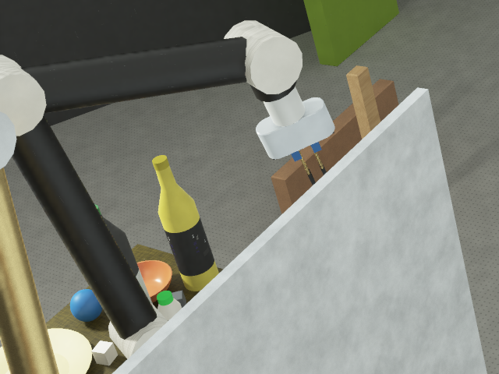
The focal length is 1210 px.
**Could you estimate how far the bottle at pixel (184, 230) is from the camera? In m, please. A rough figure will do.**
2.4

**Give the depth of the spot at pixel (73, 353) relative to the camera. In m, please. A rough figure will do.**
2.4

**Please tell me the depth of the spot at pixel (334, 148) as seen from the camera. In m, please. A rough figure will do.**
3.8

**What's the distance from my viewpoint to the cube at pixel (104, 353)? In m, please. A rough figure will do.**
2.3

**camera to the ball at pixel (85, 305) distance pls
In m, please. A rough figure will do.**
2.4

